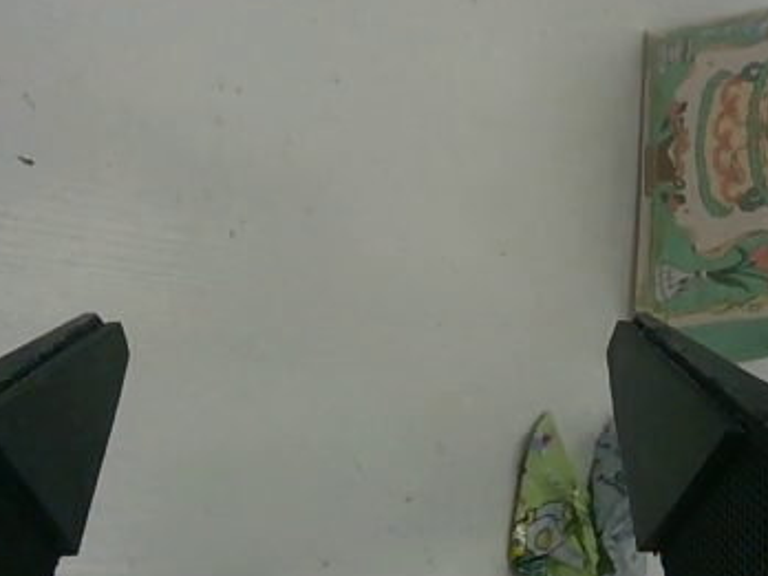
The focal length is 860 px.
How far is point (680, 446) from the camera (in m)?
0.110
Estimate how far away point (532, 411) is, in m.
0.443
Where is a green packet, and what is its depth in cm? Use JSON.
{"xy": [552, 552], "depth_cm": 41.5}
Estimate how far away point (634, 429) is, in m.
0.129
